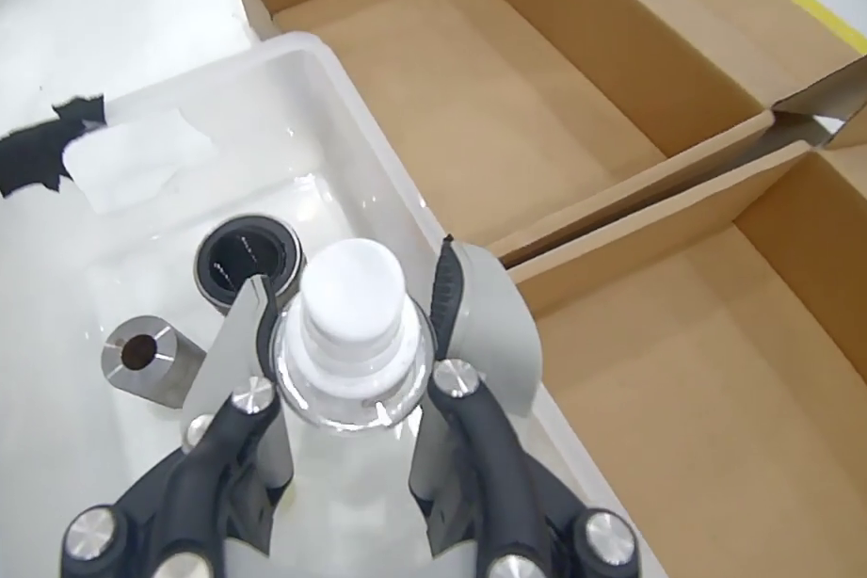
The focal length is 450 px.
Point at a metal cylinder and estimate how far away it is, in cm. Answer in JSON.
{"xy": [146, 364], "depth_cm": 22.6}
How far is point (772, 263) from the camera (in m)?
0.26
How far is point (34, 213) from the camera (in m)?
0.24
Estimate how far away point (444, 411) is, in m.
0.08
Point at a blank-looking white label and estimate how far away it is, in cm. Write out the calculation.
Pixel: (138, 159)
Edge pixels: (74, 184), (202, 131)
Apparent span = √((202 - 74)² + (184 - 131)²) = 139 px
Real span ≈ 7.4 cm
Depth = focal length × real span / apparent span = 450 × 7.4 / 139 = 24.0 cm
